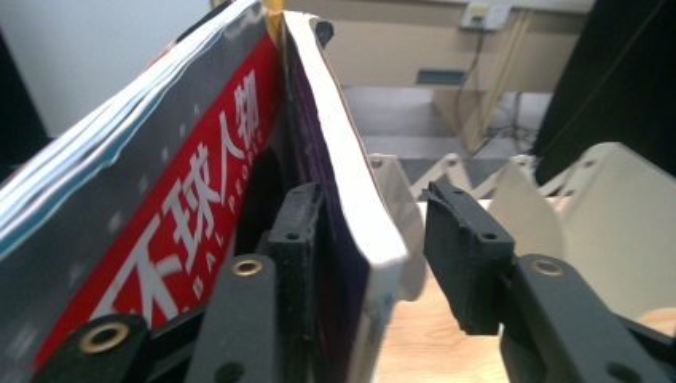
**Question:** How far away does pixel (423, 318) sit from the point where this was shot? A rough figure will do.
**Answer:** About 34 cm

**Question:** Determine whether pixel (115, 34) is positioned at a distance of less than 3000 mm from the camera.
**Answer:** Yes

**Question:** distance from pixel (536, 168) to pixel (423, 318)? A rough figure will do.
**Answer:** About 141 cm

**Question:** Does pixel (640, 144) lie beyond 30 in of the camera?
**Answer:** Yes

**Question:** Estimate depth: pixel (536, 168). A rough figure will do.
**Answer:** About 149 cm

